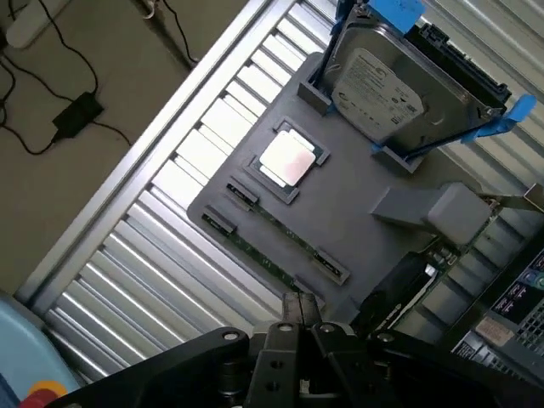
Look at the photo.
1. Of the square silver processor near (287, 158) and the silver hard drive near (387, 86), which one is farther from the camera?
The square silver processor lies farther out.
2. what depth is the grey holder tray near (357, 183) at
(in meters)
Maybe 0.327 meters.
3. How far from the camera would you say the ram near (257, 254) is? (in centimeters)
Its depth is about 32.8 centimeters.
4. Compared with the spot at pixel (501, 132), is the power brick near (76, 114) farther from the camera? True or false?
True
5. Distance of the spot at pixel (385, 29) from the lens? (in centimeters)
I'd estimate 17.9 centimeters.
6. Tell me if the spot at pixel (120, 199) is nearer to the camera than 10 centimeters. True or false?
False
